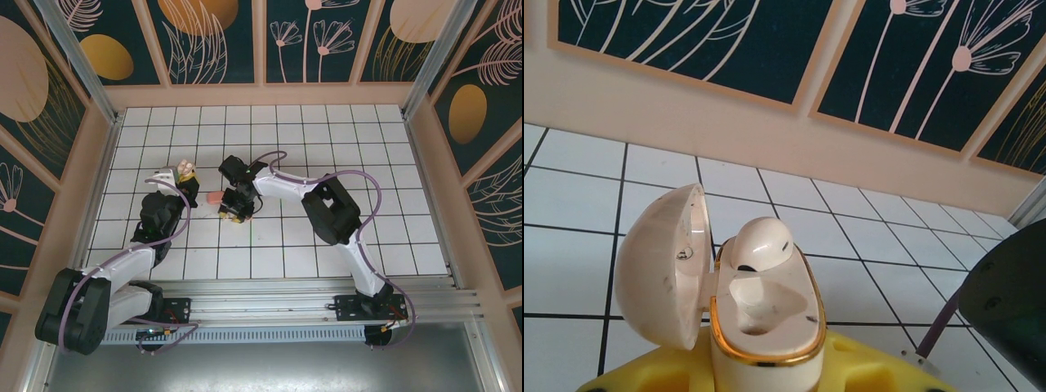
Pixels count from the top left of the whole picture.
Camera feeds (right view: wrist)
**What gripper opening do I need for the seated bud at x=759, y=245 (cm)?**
Side to side, the width of the seated bud at x=759, y=245 is about 1.5 centimeters.

